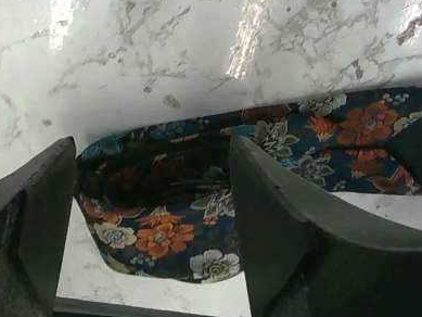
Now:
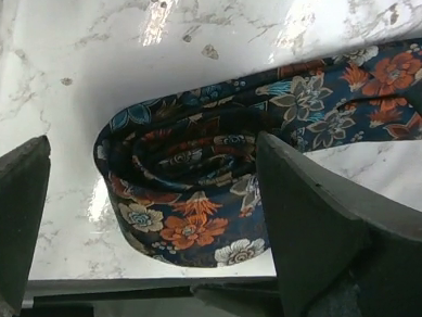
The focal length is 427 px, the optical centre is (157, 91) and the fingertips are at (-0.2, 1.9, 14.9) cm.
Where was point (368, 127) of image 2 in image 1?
[350, 177]
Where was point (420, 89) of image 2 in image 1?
[402, 141]
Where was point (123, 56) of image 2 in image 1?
[92, 103]
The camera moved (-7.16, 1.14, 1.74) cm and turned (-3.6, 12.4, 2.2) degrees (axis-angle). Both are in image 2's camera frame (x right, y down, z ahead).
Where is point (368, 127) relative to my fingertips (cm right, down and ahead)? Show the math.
Same point in image 1: (350, 177)
Lens distortion: small
Without the rotation = (350, 177) rotated by (3.6, -12.4, -2.2) degrees = (248, 139)
Disparity in x = 248 − 368 = -120 px
Pixels from centre = 248 − 157 = 91 px
Depth = (focal length × move right − pixels from centre × move ahead) ÷ disparity = (427 × (-7.16) − 91 × 1.74) ÷ (-120) = (-3057.32 − 158.34) ÷ (-120) = -3215.66 ÷ (-120) = 26.8 cm
Right of the camera ≈ 13.4 cm
Down from the camera ≈ 2.3 cm
From the fingertips = (right, down, depth) − fingertips = (13.4, 2.3, 26.8) − (-0.2, 1.9, 14.9) = (13.6, 0.4, 11.9) cm
If I closed now, would that point be between the fingertips? no
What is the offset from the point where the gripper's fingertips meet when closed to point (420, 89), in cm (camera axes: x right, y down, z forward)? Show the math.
Same point in image 1: (402, 141)
Lens distortion: small
Without the rotation = (402, 141) rotated by (3.6, -12.4, -2.2) degrees = (291, 104)
Disparity in x = 291 − 420 = -129 px
Pixels from centre = 291 − 157 = 134 px
Depth = (focal length × move right − pixels from centre × move ahead) ÷ disparity = (427 × (-7.16) − 134 × 1.74) ÷ (-129) = (-3057.32 − 233.16) ÷ (-129) = -3290.48 ÷ (-129) = 25.5 cm
Right of the camera ≈ 15.9 cm
Down from the camera ≈ -0.1 cm
From the fingertips = (right, down, depth) − fingertips = (15.9, -0.1, 25.5) − (-0.2, 1.9, 14.9) = (16.1, -2.0, 10.6) cm
If I closed now, would that point be between the fingertips? no
